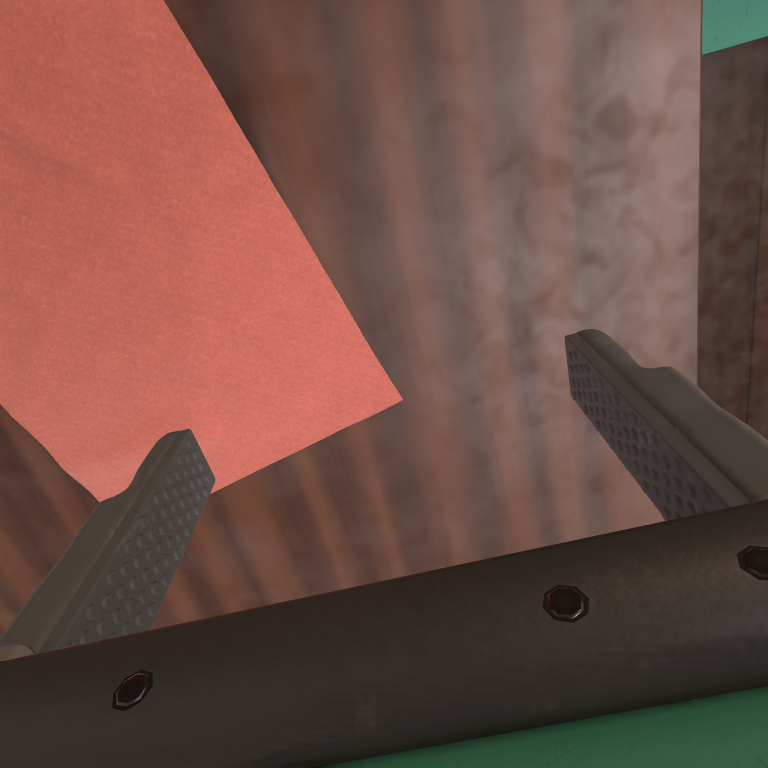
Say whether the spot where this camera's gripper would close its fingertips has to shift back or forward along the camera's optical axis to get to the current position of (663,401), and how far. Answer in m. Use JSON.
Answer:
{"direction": "back", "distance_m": 0.050}

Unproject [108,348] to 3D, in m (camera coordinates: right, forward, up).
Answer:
(-0.177, 0.332, 0.023)

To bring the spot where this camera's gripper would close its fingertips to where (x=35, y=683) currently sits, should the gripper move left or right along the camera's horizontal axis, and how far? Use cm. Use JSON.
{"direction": "left", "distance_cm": 4.2}

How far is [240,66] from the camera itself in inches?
10.44

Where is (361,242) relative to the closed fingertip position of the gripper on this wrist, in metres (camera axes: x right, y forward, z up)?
(-0.012, 0.153, 0.092)

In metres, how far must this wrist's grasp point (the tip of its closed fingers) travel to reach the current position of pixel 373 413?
0.202

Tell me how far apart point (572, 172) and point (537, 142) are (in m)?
0.027

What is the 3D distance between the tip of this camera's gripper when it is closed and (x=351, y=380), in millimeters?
194

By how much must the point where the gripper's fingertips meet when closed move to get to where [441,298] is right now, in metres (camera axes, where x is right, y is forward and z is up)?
(0.037, 0.169, 0.062)

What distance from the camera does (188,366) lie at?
1.107 ft

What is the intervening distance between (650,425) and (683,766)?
69 mm

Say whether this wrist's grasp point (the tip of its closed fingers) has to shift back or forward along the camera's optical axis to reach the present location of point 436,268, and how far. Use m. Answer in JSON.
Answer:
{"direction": "forward", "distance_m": 0.161}

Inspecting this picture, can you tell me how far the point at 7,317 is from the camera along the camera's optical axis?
32.1 centimetres

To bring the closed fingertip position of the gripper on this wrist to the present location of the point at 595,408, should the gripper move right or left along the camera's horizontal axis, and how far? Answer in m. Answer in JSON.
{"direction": "right", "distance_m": 0.054}

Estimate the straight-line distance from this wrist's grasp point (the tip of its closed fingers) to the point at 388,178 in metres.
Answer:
0.185

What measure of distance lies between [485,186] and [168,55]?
0.587 feet

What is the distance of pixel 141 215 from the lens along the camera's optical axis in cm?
29.6

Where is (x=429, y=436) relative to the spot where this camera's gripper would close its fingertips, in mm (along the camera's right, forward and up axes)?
(34, 214, -29)

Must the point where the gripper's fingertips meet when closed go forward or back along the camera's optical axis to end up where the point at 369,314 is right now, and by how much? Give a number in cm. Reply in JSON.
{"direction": "forward", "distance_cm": 17.3}

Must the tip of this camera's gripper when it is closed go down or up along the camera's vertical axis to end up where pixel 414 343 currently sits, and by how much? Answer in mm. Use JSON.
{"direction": "up", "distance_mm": 35}
